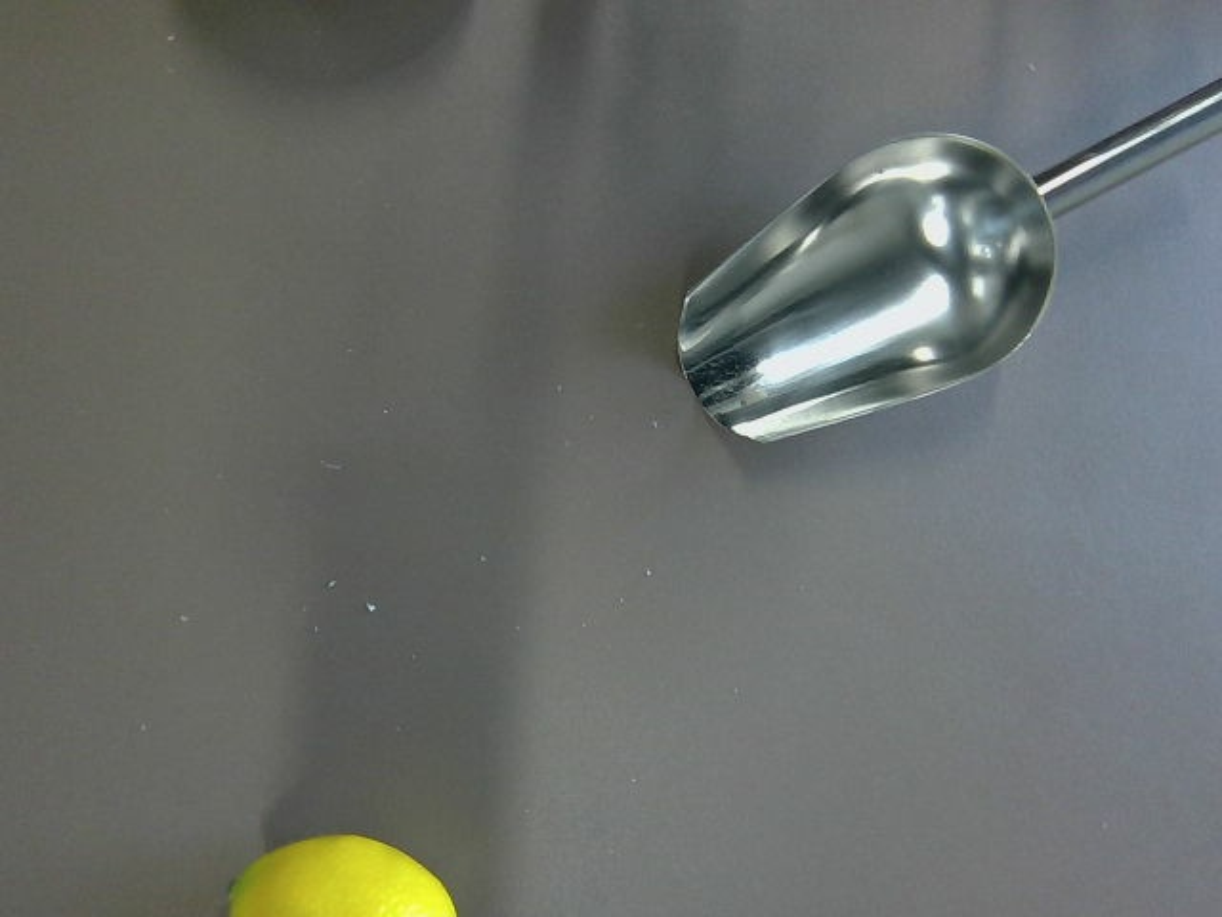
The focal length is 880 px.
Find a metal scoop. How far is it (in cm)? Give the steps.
Location: (871, 287)
Edge pixels: (910, 139), (1010, 352)
Size in the image = √((1010 - 910)² + (352 - 139)²) = 235 px
Actual size ≈ 9.2 cm
Distance = focal length × actual size / size in the image = 880 × 9.2 / 235 = 34.5 cm
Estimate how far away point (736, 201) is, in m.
0.382
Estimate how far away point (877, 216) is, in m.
0.353
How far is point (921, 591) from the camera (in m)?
0.376
